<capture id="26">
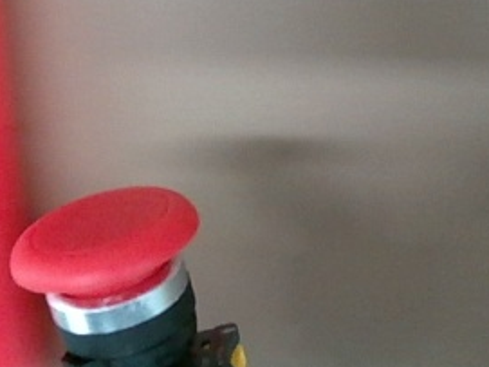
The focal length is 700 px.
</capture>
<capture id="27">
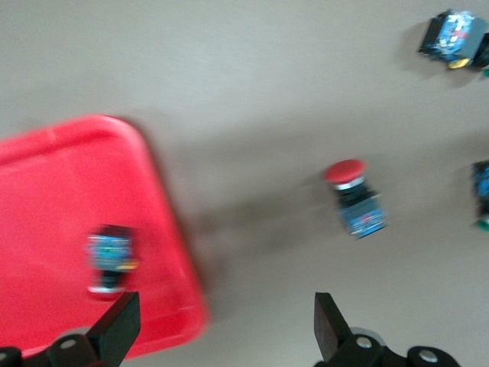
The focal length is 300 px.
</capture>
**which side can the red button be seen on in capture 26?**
left

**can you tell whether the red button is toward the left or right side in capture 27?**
right

